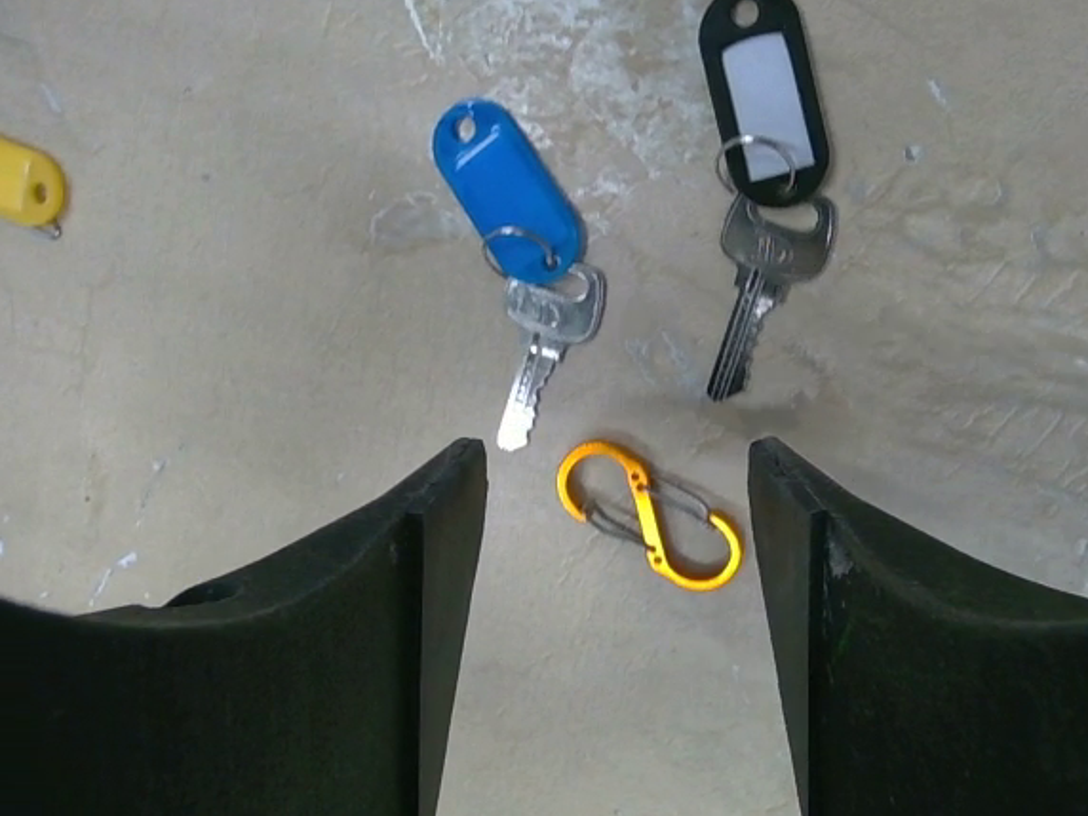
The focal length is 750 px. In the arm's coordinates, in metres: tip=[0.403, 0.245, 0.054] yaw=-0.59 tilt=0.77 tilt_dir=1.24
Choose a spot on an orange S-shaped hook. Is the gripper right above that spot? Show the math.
Orange S-shaped hook: at (647, 512)
Where the gripper would land: (654, 412)
Error right in the image ≈ -0.001 m
Error up in the image ≈ -0.024 m
Image right, in the arm's axes = (cos(yaw), sin(yaw)) = (cos(-0.59), sin(-0.59)) = (0.831, -0.556)
Image up, in the arm's axes = (-sin(yaw), cos(yaw)) = (0.556, 0.831)
Move = error right × image right + error up × image up = -0.001 × (0.831, -0.556) + (-0.024) × (0.556, 0.831) = (-0.014, -0.019) m
New position = tip + move = (0.403, 0.245) + (-0.014, -0.019) = (0.389, 0.226) m
Length of the move = √((-0.014)² + (-0.019)²) = 0.024 m
Lined up (within 0.02 m)? 0.024 ≥ 0.02, so no
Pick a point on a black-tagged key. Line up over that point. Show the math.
Black-tagged key: at (765, 88)
Where the gripper would land: (654, 412)
Error right in the image ≈ 0.026 m
Error up in the image ≈ 0.075 m
Image right, in the arm's axes = (cos(yaw), sin(yaw)) = (cos(-0.59), sin(-0.59)) = (0.831, -0.556)
Image up, in the arm's axes = (-sin(yaw), cos(yaw)) = (0.556, 0.831)
Move = error right × image right + error up × image up = 0.026 × (0.831, -0.556) + 0.075 × (0.556, 0.831) = (0.063, 0.048) m
New position = tip + move = (0.403, 0.245) + (0.063, 0.048) = (0.466, 0.293) m
Length of the move = √(0.063² + 0.048²) = 0.079 m
Lined up before moving (within 0.02 m)? 0.079 ≥ 0.02, so no
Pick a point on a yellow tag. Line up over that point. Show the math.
Yellow tag: at (23, 183)
Where the gripper would land: (654, 412)
Error right in the image ≈ -0.183 m
Error up in the image ≈ 0.060 m
Image right, in the arm's axes = (cos(yaw), sin(yaw)) = (cos(-0.59), sin(-0.59)) = (0.831, -0.556)
Image up, in the arm's axes = (-sin(yaw), cos(yaw)) = (0.556, 0.831)
Move = error right × image right + error up × image up = -0.183 × (0.831, -0.556) + 0.060 × (0.556, 0.831) = (-0.119, 0.152) m
New position = tip + move = (0.403, 0.245) + (-0.119, 0.152) = (0.284, 0.397) m
Length of the move = √((-0.119)² + 0.152²) = 0.193 m
Lined up before moving (within 0.02 m)? 0.193 ≥ 0.02, so no
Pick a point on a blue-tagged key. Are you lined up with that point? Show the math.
Blue-tagged key: at (505, 189)
Where the gripper would land: (654, 412)
Error right in the image ≈ -0.035 m
Error up in the image ≈ 0.055 m
Image right, in the arm's axes = (cos(yaw), sin(yaw)) = (cos(-0.59), sin(-0.59)) = (0.831, -0.556)
Image up, in the arm's axes = (-sin(yaw), cos(yaw)) = (0.556, 0.831)
Move = error right × image right + error up × image up = -0.035 × (0.831, -0.556) + 0.055 × (0.556, 0.831) = (0.001, 0.065) m
New position = tip + move = (0.403, 0.245) + (0.001, 0.065) = (0.404, 0.310) m
Length of the move = √(0.001² + 0.065²) = 0.065 m
Lined up (within 0.02 m)? 0.065 ≥ 0.02, so no
